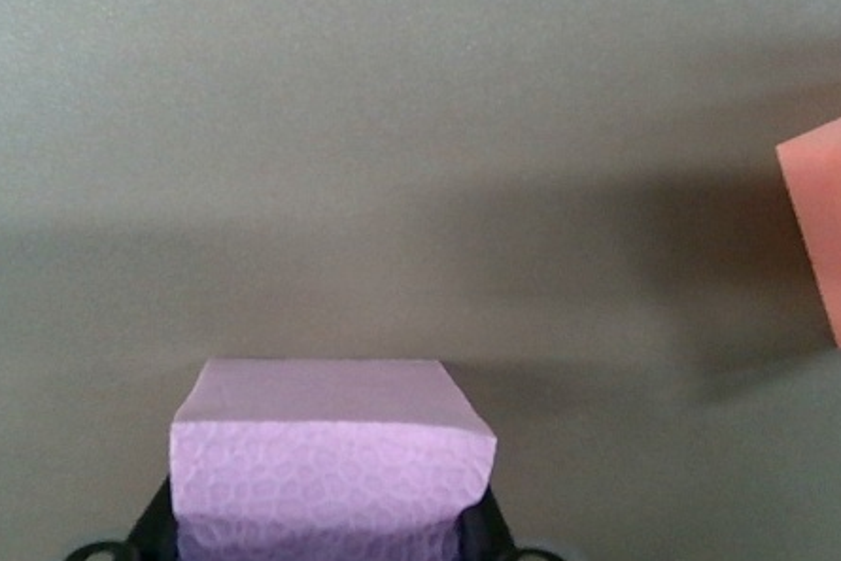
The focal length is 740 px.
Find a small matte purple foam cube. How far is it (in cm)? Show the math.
Location: (326, 478)
Opposite edges: (180, 524), (456, 524)
Span in the image = 456 - 180 = 276 px
Actual span ≈ 4.7 cm
Distance = focal length * actual span / span in the image = 740 * 4.7 / 276 = 12.6 cm
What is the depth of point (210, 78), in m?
0.172
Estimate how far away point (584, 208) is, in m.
0.182
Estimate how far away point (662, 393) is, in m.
0.193
